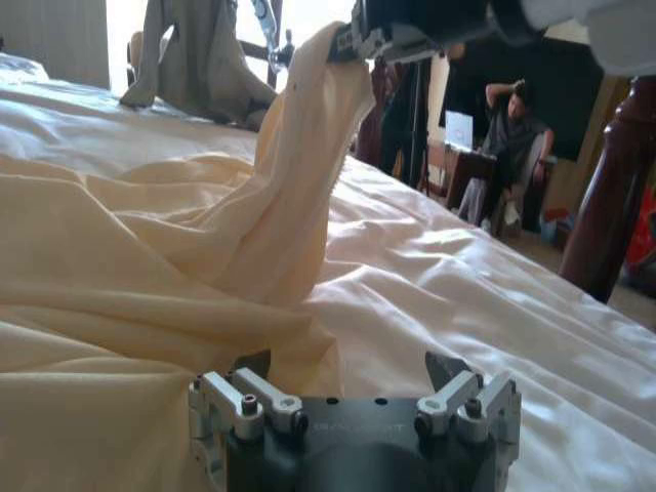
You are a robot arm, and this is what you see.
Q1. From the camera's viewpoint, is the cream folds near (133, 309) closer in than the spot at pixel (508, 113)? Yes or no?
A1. yes

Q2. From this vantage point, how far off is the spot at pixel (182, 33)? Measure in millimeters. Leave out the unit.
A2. 1182

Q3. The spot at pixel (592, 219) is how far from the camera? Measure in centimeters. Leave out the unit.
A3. 62.2

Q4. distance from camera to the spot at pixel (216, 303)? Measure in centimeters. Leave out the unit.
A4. 18.9

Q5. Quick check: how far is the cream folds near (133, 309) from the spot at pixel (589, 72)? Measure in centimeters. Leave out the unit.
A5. 494.0

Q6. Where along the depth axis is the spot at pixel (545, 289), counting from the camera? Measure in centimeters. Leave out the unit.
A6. 47.0

